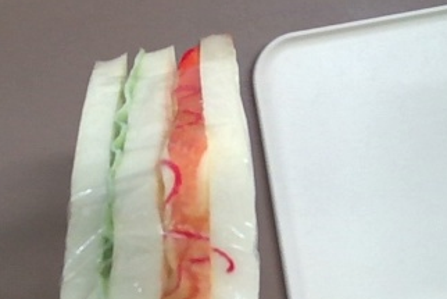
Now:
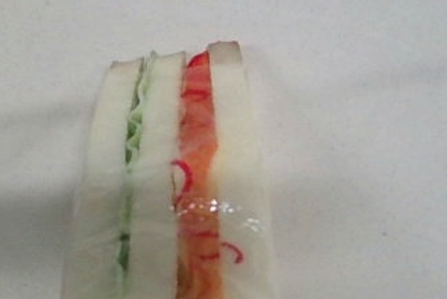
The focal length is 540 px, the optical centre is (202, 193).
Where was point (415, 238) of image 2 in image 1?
out of view
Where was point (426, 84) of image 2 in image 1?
out of view
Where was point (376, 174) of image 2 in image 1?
out of view
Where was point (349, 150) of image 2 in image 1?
out of view
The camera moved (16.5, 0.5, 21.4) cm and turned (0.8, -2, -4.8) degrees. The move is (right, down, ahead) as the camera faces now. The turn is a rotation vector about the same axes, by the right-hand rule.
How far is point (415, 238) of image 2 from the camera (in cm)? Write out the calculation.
Same point in image 1: out of view, so can't triangulate
Depth ≈ 19.9 cm
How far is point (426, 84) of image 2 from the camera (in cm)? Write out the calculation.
Same point in image 1: out of view, so can't triangulate
Depth ≈ 19.3 cm
